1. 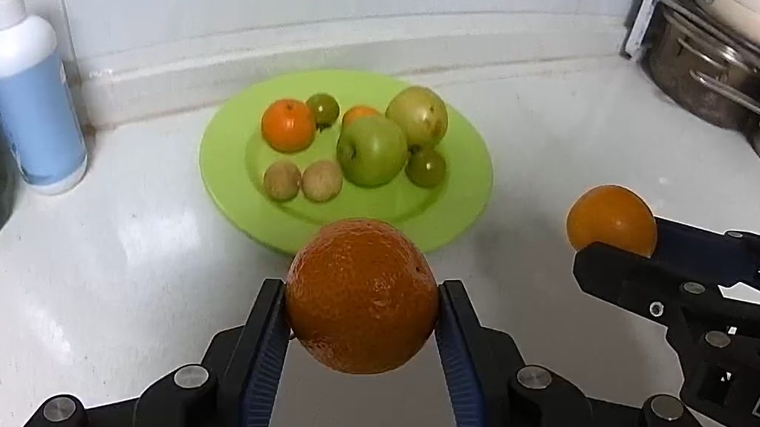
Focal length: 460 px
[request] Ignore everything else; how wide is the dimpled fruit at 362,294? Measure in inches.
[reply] 1.4 in.
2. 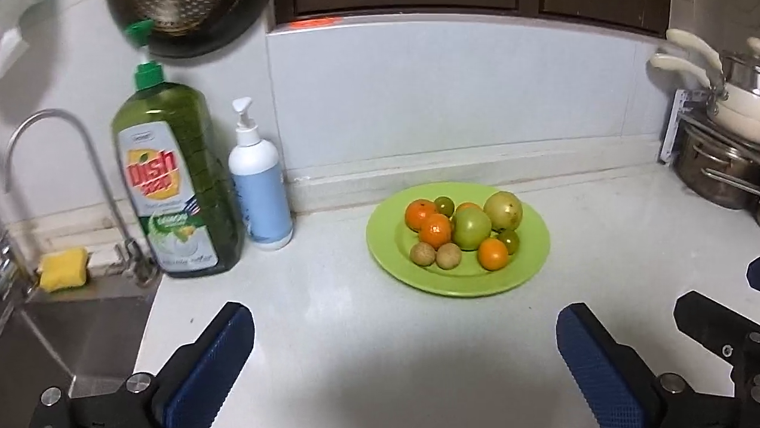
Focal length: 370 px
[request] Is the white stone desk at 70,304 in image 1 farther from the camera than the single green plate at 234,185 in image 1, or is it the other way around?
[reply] The single green plate.
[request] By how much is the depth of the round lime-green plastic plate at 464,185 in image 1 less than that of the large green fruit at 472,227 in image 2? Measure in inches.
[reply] 2.9 in.
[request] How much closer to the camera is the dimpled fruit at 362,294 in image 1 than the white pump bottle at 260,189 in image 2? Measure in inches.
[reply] 11.4 in.
